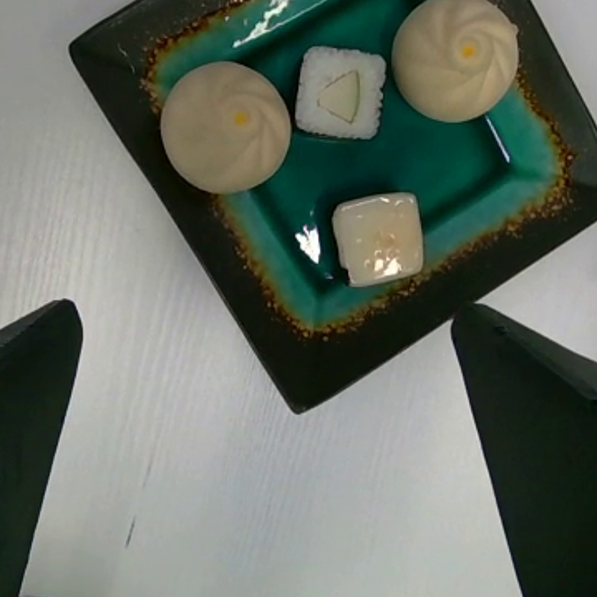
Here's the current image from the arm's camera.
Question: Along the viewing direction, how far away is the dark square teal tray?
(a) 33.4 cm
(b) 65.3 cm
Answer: a

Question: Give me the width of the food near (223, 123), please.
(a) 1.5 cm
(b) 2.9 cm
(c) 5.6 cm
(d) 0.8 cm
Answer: c

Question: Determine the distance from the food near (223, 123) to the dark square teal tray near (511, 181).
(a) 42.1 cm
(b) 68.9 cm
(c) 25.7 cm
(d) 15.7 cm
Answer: d

